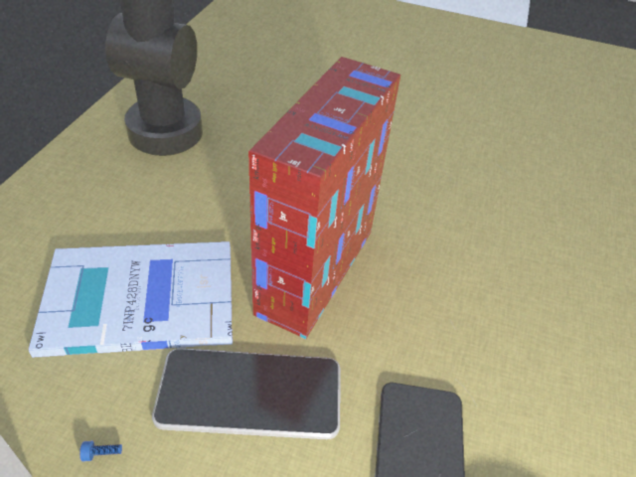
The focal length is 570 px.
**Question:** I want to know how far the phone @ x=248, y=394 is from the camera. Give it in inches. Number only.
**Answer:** 19.7

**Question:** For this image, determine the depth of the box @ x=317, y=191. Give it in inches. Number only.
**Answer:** 16.3

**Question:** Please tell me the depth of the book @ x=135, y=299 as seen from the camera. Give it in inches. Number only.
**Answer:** 22.0

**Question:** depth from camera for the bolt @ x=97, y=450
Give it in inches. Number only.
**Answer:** 17.9

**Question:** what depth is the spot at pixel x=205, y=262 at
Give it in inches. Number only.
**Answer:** 23.5

